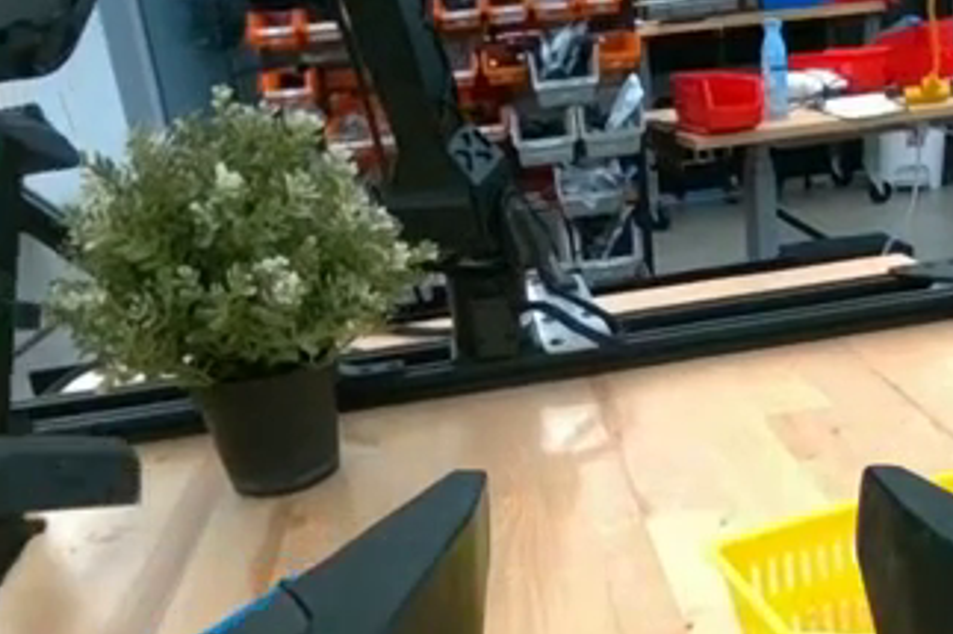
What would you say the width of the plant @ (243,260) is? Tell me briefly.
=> Approximately 16.3 cm.
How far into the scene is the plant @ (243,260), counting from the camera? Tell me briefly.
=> 48.5 cm from the camera.
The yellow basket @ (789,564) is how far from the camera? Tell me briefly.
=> It's about 36.0 cm away.
